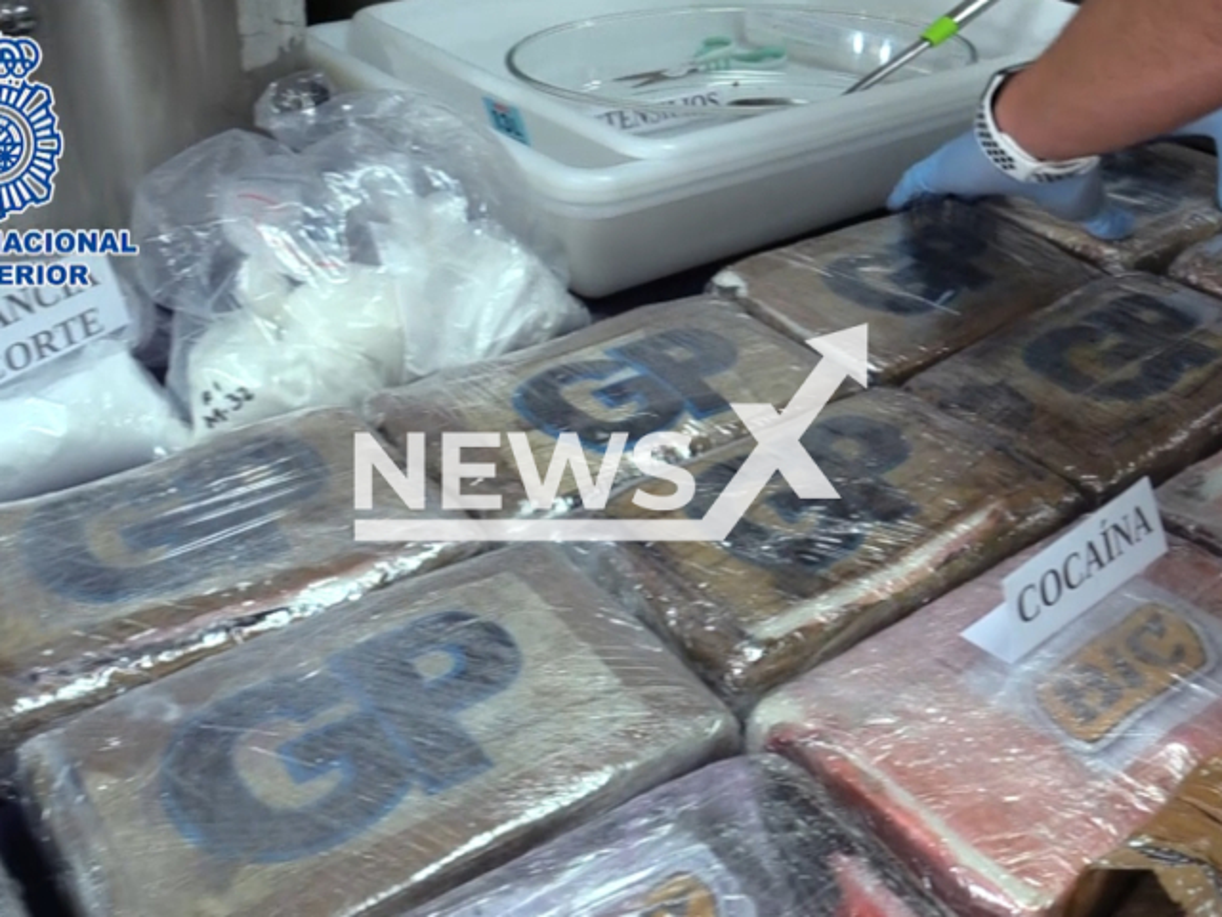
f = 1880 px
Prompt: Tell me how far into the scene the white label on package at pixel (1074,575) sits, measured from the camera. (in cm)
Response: 66.7

